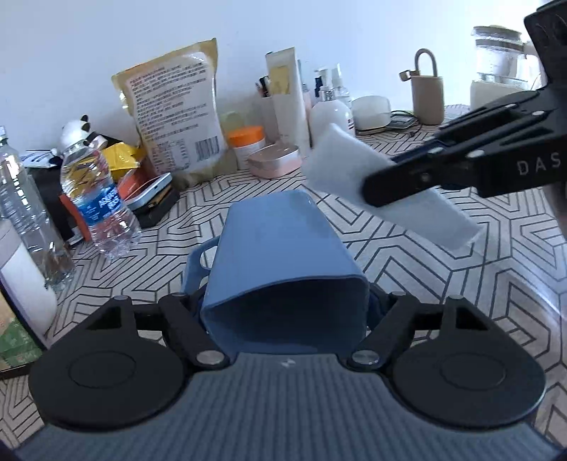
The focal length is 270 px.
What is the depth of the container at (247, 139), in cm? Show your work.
Actual size ≈ 5.3 cm
Edges: (233, 151), (265, 141)
Size in pixels = sqrt((265 - 233)^2 + (151 - 141)^2) = 34 px
Distance from the camera = focal length * actual size / size in pixels = 270 * 5.3 / 34 = 42.1 cm
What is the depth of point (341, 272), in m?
0.096
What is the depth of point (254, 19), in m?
0.417
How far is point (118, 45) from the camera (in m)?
0.344
